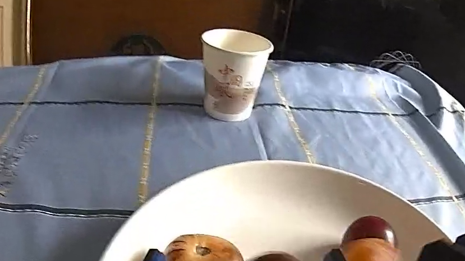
> With the gripper opened to 0.093 meters, will the white paper cup at (235, 56) fit between the fingers? Return a boolean.
true
> If I'm looking through this camera, how far away is the white plate at (297, 208)?
0.263 meters
> The white paper cup at (235, 56) — depth?
0.316 meters
